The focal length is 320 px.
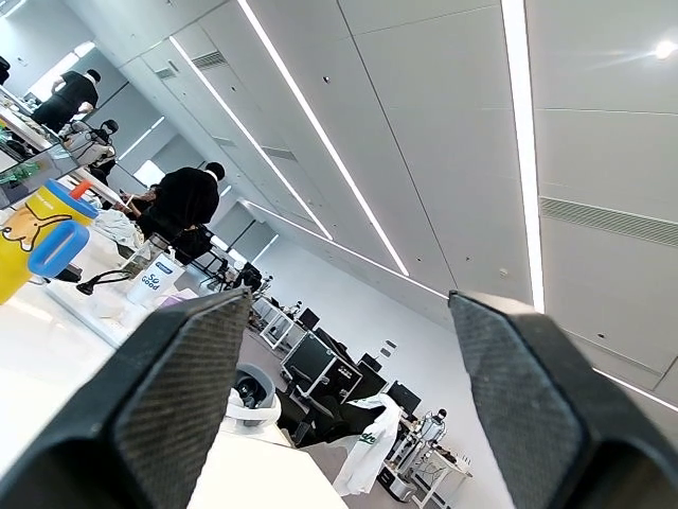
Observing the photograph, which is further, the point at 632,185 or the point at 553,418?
the point at 632,185

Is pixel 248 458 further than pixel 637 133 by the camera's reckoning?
No

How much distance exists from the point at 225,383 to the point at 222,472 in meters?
0.483

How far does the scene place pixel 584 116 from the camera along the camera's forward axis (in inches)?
71.94

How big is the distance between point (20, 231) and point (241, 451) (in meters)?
0.435

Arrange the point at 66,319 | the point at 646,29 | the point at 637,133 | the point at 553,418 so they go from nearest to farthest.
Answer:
the point at 553,418, the point at 66,319, the point at 646,29, the point at 637,133

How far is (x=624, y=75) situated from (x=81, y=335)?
7.638 ft

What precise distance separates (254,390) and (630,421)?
74.7cm

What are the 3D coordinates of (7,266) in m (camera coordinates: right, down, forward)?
(-0.368, -0.012, 0.346)

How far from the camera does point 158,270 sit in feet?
2.341

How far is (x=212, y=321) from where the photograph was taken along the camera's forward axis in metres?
0.073

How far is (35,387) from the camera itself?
1.130ft

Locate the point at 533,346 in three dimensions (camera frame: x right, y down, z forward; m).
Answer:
(0.035, 0.013, 0.060)

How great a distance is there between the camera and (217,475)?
0.452 metres

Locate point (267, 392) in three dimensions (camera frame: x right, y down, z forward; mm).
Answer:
(-173, 254, 708)

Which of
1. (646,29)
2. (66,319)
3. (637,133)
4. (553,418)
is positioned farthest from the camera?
(637,133)

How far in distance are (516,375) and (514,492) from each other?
2.6cm

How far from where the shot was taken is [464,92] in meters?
2.210

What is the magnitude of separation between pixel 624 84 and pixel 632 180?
597mm

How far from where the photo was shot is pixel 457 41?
1.995 m

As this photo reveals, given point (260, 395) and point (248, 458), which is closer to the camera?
point (248, 458)

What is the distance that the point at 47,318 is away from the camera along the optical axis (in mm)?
459

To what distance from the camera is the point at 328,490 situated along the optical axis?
68.0 centimetres
